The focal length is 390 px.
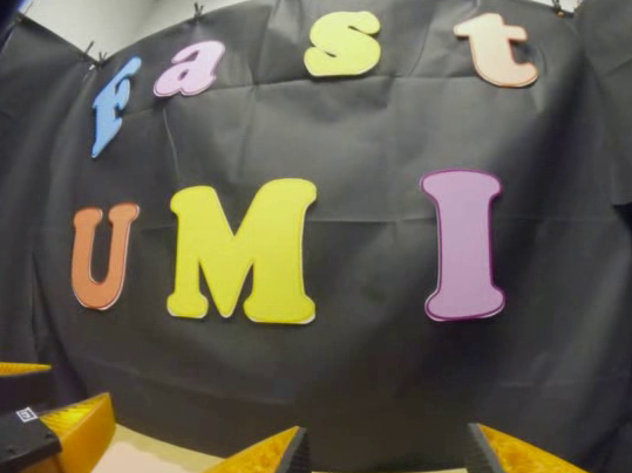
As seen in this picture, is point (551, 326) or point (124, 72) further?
point (124, 72)

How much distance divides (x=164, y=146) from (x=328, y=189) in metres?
0.51

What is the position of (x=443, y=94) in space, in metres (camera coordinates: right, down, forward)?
(0.276, -0.385, 0.806)

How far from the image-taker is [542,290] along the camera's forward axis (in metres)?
0.70

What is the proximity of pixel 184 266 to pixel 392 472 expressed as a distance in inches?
28.15

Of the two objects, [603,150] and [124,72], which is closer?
[603,150]

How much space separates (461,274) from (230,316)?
0.50 meters

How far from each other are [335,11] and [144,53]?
0.64 metres

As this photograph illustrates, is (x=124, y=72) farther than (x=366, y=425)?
Yes

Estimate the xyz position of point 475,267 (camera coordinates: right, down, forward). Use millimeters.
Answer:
(314, 63, 713)

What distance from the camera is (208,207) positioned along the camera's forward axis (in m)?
0.88

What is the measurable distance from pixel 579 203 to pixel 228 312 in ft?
2.75

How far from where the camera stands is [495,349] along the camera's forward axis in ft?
2.28

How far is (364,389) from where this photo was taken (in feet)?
2.39

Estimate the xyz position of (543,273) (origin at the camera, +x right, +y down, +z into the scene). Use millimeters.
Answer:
(476, 74, 707)

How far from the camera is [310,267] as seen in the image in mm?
790

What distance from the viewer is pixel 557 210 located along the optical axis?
72.7 centimetres

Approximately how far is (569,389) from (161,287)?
994 mm

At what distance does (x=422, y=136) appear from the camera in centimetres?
79.5

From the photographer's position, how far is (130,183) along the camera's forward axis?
3.266 feet

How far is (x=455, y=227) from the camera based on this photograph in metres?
0.73
